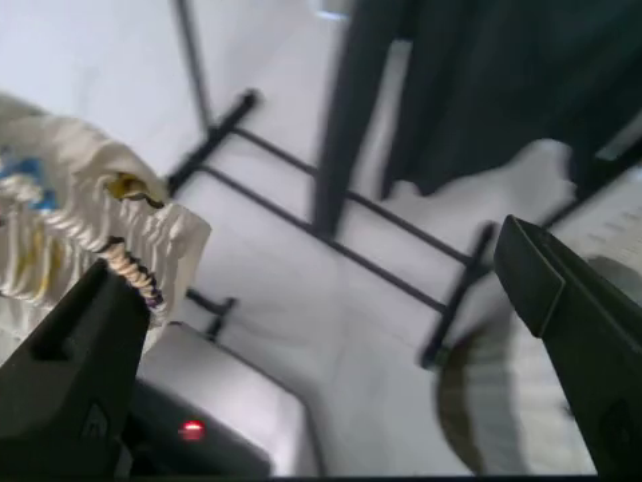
**Pick the farther one: the spot at column 512, row 340 or the spot at column 329, row 372.**
the spot at column 329, row 372

**Pick the farther one: the spot at column 179, row 360 or the spot at column 195, row 174.**
the spot at column 195, row 174

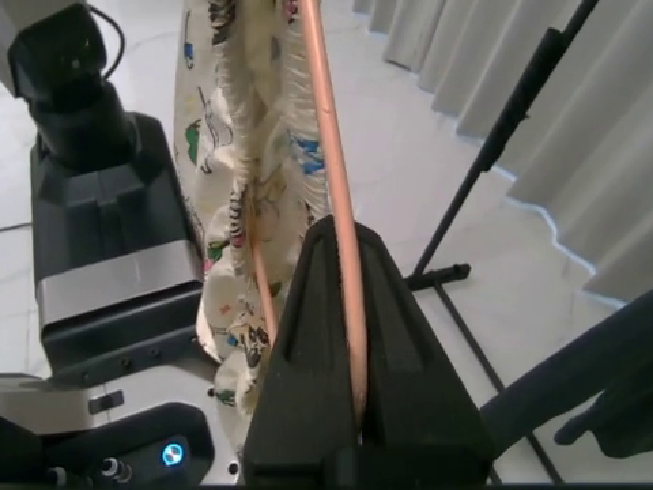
**Pick the farther one: the spot at column 80, row 110 or the spot at column 501, row 134.**
the spot at column 501, row 134

**Pick the farther one: the spot at column 430, row 113 or the spot at column 494, row 21.**
the spot at column 430, row 113

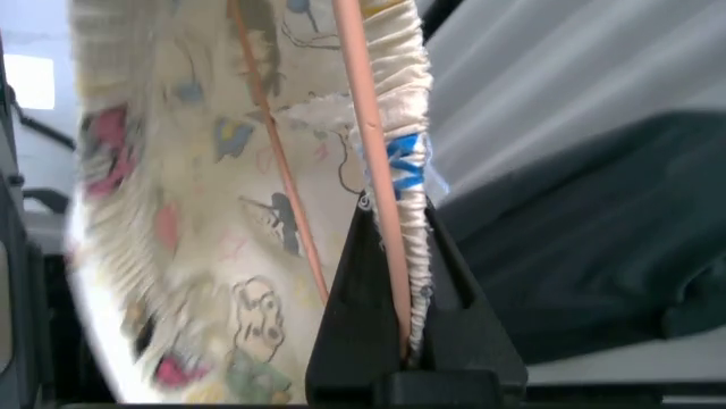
**Pick the farther one: the spot at column 697, row 53 or the spot at column 452, row 102.**
the spot at column 452, row 102

**Pick the farther one: the spot at column 511, row 135 or the spot at column 48, row 58.**
the spot at column 511, row 135

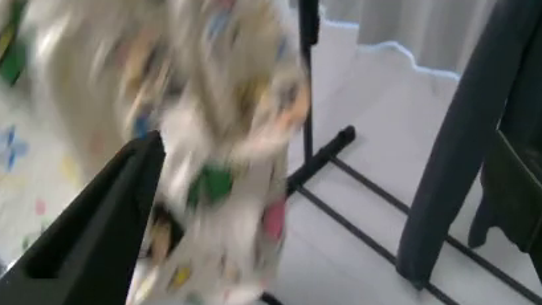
**Pick the farther one: the spot at column 367, row 161 or the spot at column 525, row 283.**
the spot at column 367, row 161

**Pick the farther one: the spot at column 443, row 1 or the spot at column 347, row 259.**
the spot at column 443, row 1

